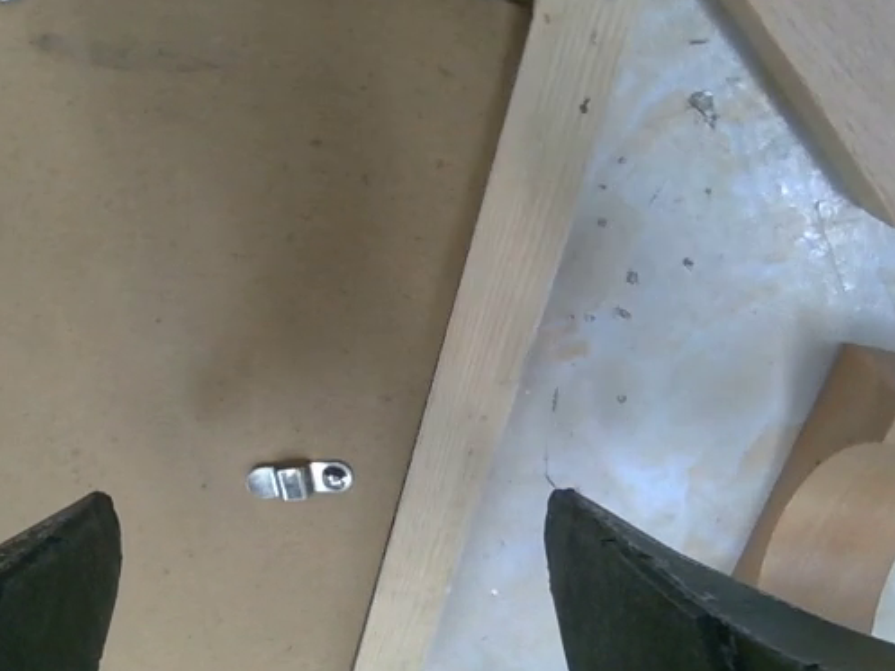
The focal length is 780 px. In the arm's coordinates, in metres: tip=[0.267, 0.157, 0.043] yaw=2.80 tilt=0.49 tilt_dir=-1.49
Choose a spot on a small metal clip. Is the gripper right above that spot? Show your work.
Small metal clip: pixel (298, 483)
Where the gripper would land: (362, 439)
Error right in the picture ≈ -0.015 m
Error up in the picture ≈ -0.013 m
Picture right, in the arm's axes = (cos(yaw), sin(yaw)) = (cos(2.80), sin(2.80)) = (-0.942, 0.335)
Picture up, in the arm's axes = (-sin(yaw), cos(yaw)) = (-0.335, -0.942)
Move = error right · picture right + error up · picture up = -0.015 · (-0.942, 0.335) + (-0.013) · (-0.335, -0.942) = (0.018, 0.007) m
Goal = tip + move = (0.267, 0.157) + (0.018, 0.007) = (0.285, 0.164) m
Length of the move = √(0.018² + 0.007²) = 0.019 m
Lined up (within 0.02 m)? 0.019 < 0.02, so yes
